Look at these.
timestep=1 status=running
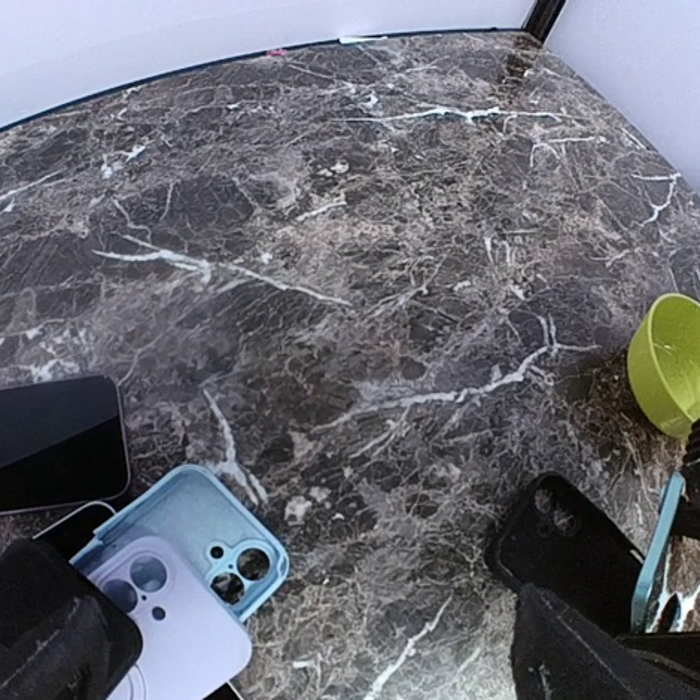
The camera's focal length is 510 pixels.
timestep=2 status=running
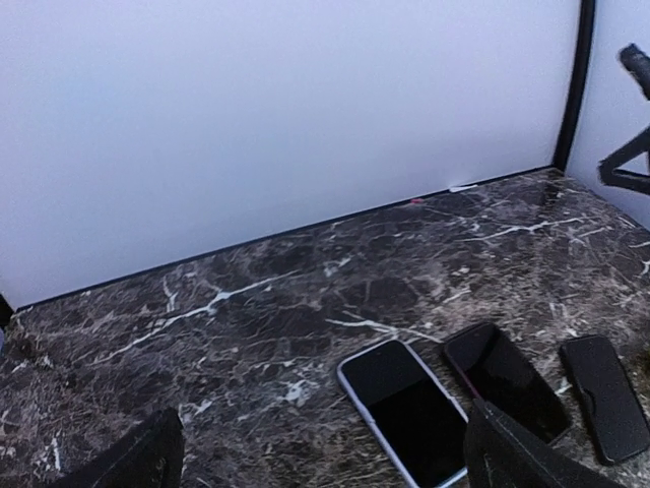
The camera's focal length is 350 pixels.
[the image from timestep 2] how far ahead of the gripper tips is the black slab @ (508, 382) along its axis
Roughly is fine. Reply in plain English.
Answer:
Along the tool axis, the black slab @ (508, 382) sits beyond the tool tip by 0.14 m.
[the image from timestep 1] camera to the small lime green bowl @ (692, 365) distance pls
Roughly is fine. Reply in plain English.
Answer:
Relative to the camera, the small lime green bowl @ (692, 365) sits at a depth of 0.33 m.
